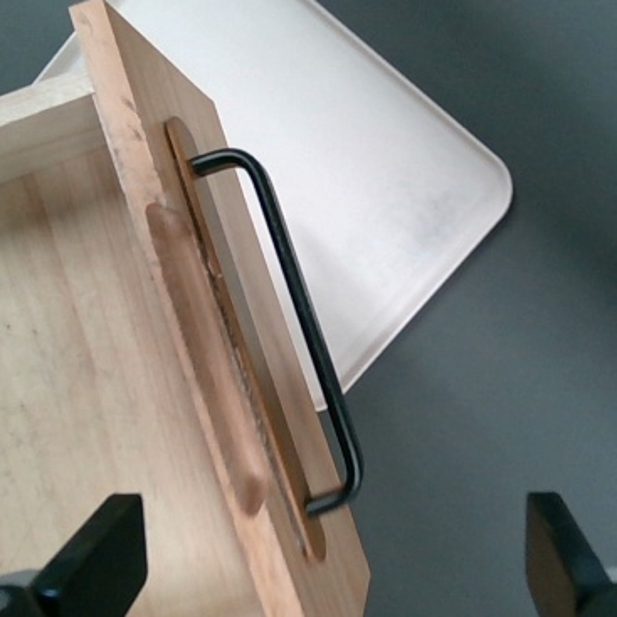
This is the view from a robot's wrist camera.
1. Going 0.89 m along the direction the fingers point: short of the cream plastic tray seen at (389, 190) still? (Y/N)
N
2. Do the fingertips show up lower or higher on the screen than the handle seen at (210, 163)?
lower
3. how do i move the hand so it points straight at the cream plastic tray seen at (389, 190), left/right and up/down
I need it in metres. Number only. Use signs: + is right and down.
+0.023, -0.079
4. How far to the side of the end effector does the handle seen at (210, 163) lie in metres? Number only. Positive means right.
-0.060
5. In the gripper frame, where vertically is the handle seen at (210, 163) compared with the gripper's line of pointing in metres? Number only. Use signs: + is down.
-0.088
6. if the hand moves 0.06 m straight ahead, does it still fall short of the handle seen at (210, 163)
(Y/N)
Y
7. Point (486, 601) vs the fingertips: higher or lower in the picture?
lower
